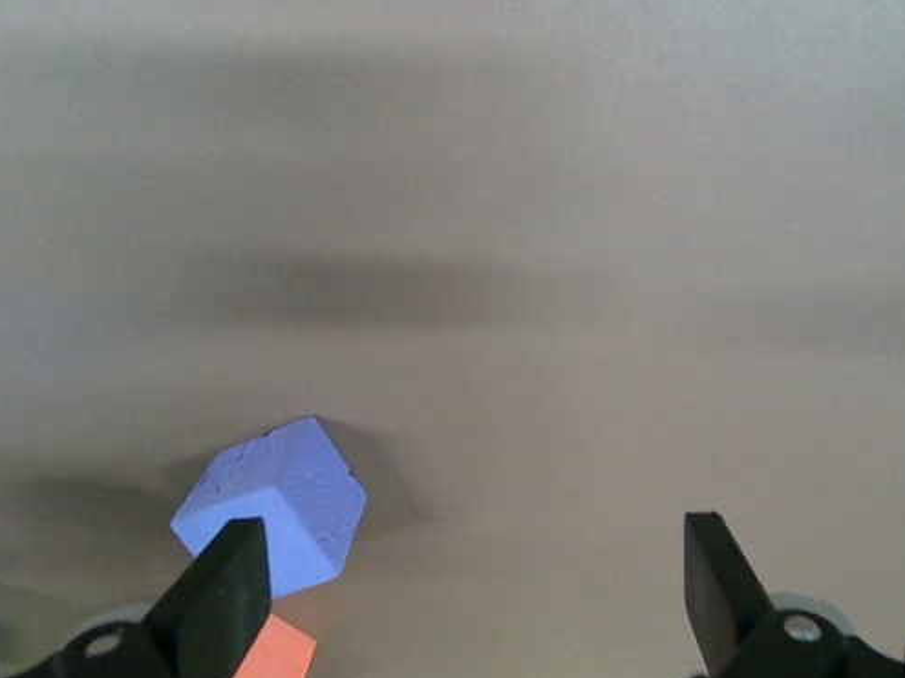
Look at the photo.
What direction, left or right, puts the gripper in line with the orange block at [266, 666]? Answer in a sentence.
With the gripper as reference, the orange block at [266, 666] sits to the left.
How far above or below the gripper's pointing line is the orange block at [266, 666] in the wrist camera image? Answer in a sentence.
According to the wrist camera, the orange block at [266, 666] sits relative to the claw's center line at 7.4 in down.
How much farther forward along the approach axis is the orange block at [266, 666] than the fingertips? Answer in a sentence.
Counting only the direction the gripper points, the orange block at [266, 666] is ahead of the jaw tips by 8.2 in.
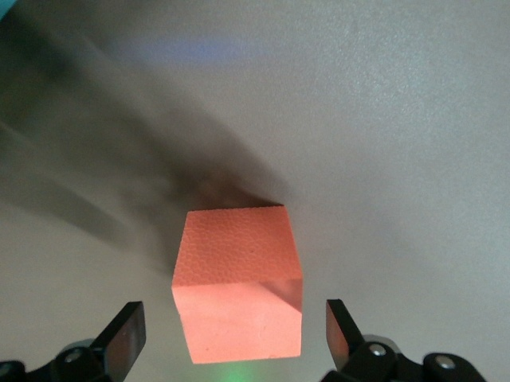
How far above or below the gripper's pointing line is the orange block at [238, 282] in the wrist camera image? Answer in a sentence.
According to the wrist camera, the orange block at [238, 282] sits relative to the claw's center line at 1.0 in up.
